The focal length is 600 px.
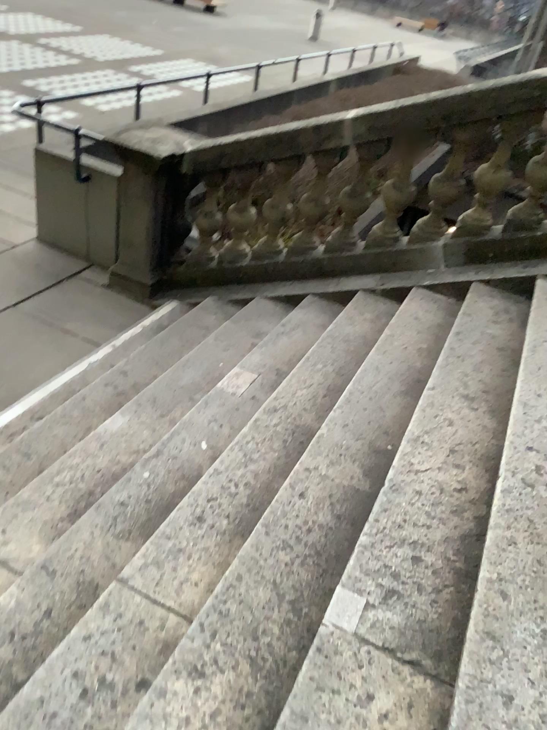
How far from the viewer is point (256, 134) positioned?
12.6 feet

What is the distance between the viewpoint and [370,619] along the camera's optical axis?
1.54m

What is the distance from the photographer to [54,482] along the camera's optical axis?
2.52 meters

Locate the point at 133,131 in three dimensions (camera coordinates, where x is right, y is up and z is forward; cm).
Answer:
(-92, 149, 399)

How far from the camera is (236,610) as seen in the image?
5.48 ft

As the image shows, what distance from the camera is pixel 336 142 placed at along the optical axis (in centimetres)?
373

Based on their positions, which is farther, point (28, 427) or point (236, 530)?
point (28, 427)

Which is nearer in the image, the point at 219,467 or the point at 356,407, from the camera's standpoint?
the point at 219,467

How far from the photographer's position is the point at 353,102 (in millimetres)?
3588

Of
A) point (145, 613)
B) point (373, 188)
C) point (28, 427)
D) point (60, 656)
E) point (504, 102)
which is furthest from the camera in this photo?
point (373, 188)

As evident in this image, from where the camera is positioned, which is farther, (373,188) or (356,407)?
(373,188)

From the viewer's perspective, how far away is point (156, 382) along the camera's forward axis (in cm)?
325

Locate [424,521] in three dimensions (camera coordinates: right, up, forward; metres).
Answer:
(0.47, -0.51, 1.87)

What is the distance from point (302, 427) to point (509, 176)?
2.02 metres

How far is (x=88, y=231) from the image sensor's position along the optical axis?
4.80 metres

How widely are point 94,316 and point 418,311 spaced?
229 centimetres

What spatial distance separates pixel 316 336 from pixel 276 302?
2.54 ft

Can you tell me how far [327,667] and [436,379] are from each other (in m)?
1.43

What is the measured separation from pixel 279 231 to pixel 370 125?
95 cm

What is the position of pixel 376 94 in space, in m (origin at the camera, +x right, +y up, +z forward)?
(0.61, 1.54, 3.54)

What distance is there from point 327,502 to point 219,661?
0.68 metres

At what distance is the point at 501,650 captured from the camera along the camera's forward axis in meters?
1.38

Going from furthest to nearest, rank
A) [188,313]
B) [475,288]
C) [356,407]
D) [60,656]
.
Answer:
[188,313] → [475,288] → [356,407] → [60,656]
